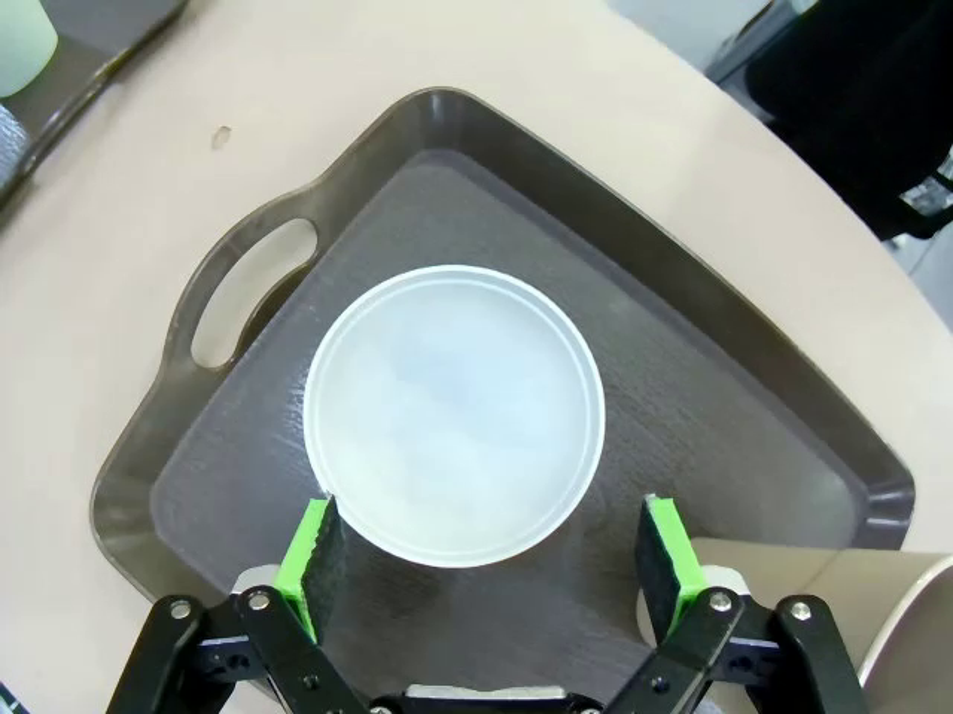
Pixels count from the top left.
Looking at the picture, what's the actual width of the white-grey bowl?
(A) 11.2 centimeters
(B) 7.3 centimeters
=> A
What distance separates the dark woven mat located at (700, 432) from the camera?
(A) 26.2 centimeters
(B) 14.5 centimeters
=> A
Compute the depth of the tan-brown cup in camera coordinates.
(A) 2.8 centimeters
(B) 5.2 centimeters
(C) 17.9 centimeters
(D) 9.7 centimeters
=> D
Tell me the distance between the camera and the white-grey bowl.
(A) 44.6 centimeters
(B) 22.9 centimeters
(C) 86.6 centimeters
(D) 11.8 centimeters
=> B
